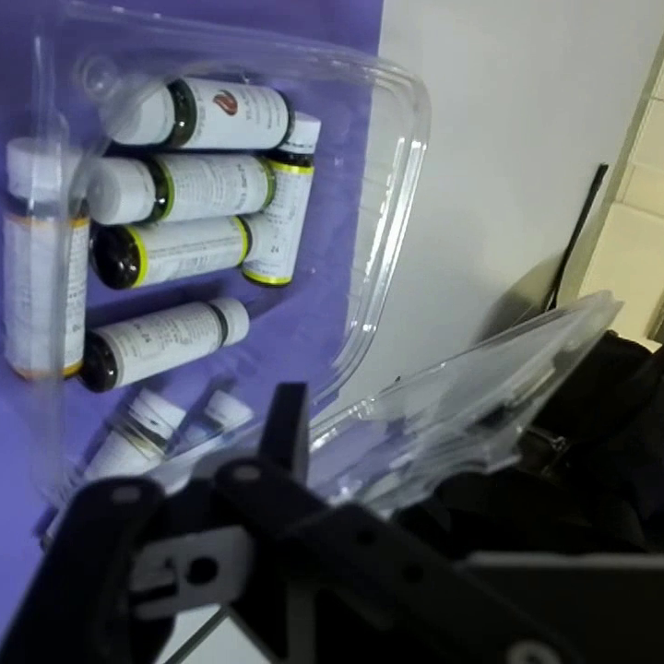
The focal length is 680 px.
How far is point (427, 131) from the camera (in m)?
0.432
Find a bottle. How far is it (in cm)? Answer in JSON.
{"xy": [140, 347], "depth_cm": 25.8}
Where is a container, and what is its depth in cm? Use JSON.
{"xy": [112, 49], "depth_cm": 22.0}
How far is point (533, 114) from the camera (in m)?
0.592
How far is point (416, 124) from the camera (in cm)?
41.6
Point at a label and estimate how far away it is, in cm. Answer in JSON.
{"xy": [243, 116], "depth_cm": 24.8}
